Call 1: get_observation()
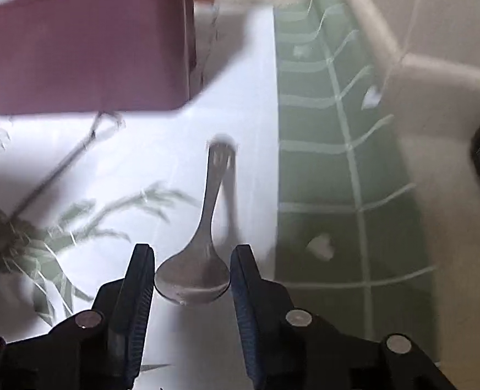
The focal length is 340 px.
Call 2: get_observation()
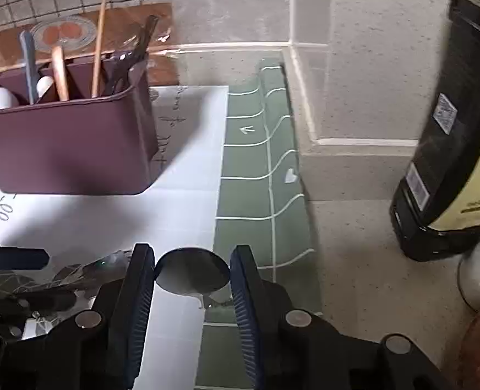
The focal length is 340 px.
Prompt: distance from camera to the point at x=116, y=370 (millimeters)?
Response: Roughly 66 mm.

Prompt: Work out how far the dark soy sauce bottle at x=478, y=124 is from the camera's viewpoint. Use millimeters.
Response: I'd say 159 mm.

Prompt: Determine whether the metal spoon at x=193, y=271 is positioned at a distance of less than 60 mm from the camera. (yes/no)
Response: No

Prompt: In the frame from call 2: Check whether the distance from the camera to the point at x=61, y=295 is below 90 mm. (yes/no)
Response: No

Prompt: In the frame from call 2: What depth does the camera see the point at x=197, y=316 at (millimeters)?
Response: Close to 231 mm.

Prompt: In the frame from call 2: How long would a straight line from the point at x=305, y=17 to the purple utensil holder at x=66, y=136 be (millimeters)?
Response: Estimated: 249 mm.

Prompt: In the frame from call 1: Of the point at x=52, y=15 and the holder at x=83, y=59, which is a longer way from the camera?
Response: The holder at x=83, y=59 is farther.

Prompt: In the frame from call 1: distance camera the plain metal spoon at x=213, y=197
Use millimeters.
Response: I'd estimate 194 mm.

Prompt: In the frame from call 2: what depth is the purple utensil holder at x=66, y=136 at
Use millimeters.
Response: 254 mm or so.

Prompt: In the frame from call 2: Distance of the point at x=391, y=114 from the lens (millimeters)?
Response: 250 mm, roughly.

